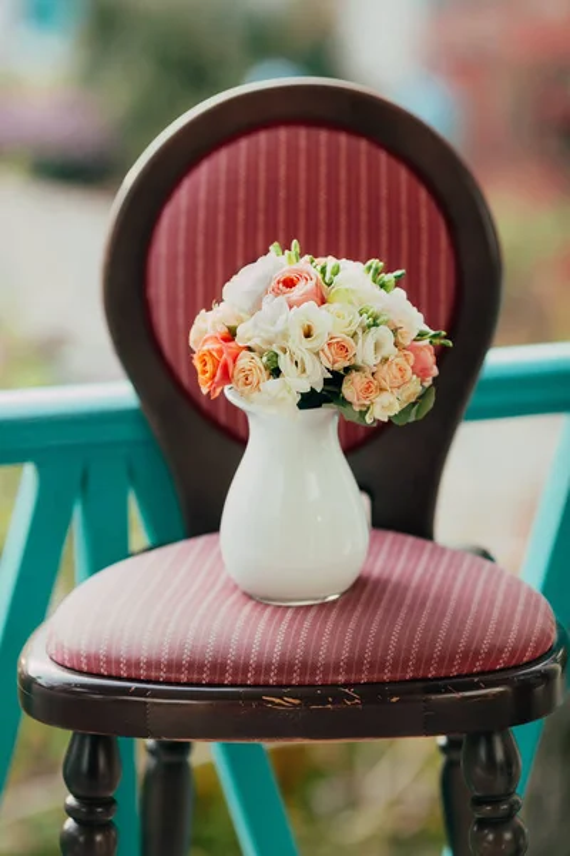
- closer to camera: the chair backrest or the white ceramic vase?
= white ceramic vase
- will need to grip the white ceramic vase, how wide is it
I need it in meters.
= 0.12
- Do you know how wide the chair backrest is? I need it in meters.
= 0.39
